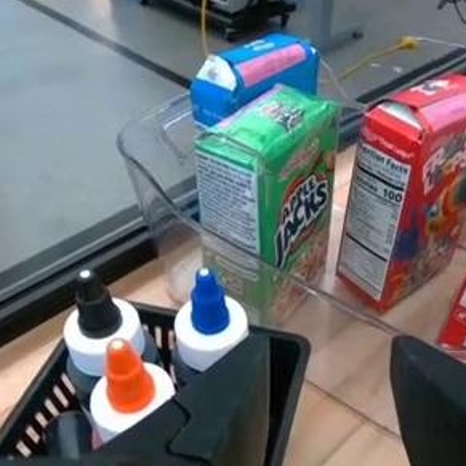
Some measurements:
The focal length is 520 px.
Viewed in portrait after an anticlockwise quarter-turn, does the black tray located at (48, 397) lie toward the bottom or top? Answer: bottom
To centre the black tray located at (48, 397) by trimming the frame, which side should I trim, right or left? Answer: right
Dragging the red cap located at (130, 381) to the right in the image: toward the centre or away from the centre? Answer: toward the centre
